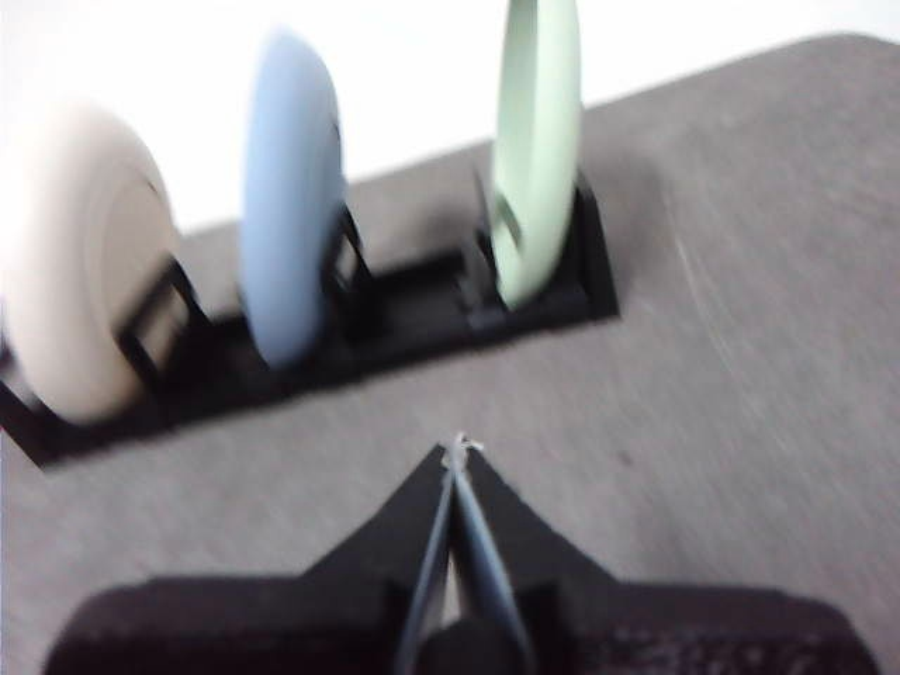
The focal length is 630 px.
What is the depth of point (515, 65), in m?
0.422
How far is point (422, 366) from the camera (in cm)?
39.6
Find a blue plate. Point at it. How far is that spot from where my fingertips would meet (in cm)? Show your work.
Where the fingertips would meet: at (460, 458), depth ≈ 13.4 cm
Blue plate: at (296, 183), depth ≈ 32.5 cm
Ahead = object depth − fingertip depth = 32.5 − 13.4 = 19.1 cm
Right of the fingertips ≈ -8.4 cm
Down from the fingertips ≈ -10.4 cm
Straight-line distance = √(ahead² + right² + down²) = √(19.1² + (-8.4)² + (-10.4)²) = 23.3 cm
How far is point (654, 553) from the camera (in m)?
0.247
